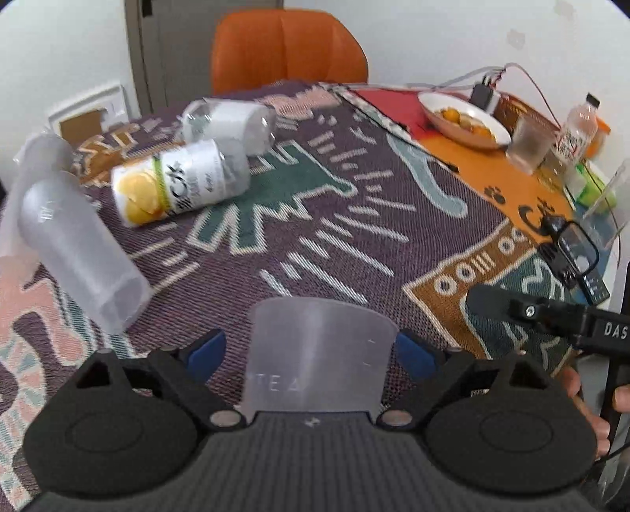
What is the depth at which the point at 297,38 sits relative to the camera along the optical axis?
2.102 feet

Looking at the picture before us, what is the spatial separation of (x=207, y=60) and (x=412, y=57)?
1.08 meters

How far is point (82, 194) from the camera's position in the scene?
19.6cm

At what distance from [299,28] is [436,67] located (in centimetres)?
46.1

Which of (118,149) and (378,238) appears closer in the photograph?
(378,238)

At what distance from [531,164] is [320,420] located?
597 millimetres

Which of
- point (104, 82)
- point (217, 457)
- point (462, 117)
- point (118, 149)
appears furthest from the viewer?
point (104, 82)

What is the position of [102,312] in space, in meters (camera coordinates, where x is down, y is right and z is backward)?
(0.032, -0.141, -0.158)

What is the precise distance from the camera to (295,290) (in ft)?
0.75

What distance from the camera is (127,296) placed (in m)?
0.17

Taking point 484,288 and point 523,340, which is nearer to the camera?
point 484,288

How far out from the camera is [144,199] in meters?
0.22

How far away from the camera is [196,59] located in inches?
47.02

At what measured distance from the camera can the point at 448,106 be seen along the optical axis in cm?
49.6

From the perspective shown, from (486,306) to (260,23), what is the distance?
2.691ft

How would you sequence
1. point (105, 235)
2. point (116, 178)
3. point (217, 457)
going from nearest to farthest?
point (217, 457) → point (105, 235) → point (116, 178)

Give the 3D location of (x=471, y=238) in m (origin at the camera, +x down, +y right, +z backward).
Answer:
(-0.029, 0.174, -0.287)

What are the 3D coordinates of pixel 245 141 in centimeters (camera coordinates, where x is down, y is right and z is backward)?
(-13.6, -7.5, -30.1)

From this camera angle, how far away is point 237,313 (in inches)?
8.35

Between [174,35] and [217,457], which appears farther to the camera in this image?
[174,35]

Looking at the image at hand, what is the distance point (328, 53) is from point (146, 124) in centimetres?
58.5

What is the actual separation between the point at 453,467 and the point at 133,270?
0.20m

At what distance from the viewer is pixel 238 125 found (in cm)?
28.6
